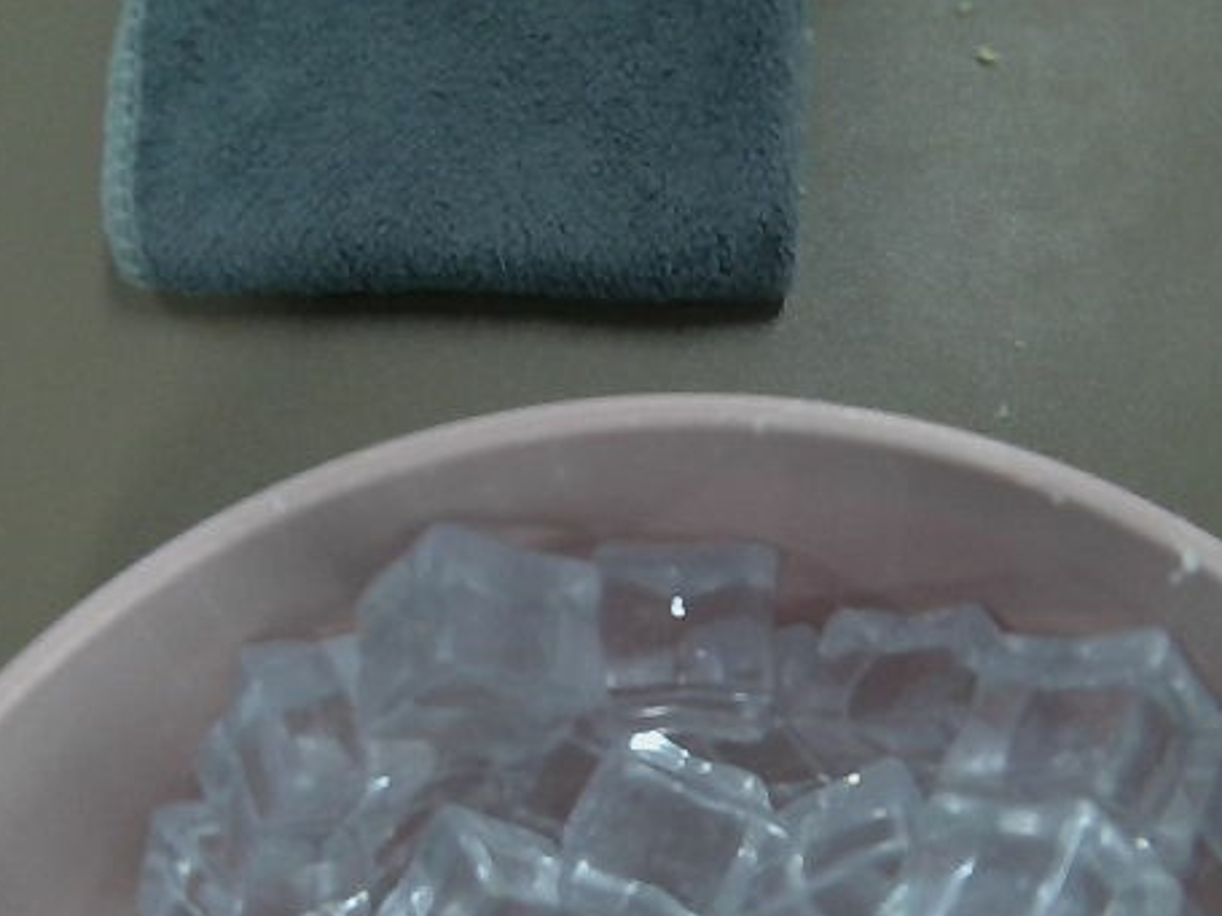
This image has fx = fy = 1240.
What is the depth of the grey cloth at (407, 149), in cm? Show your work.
Actual size ≈ 12.1 cm
Endpoints: (106, 149), (793, 149)
Apparent size = 793 - 106 = 687 px
Distance from the camera = focal length · actual size / apparent size = 1240 · 12.1 / 687 = 21.8 cm
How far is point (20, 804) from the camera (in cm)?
13.8
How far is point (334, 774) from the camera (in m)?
0.161
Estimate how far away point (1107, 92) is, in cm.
23.6
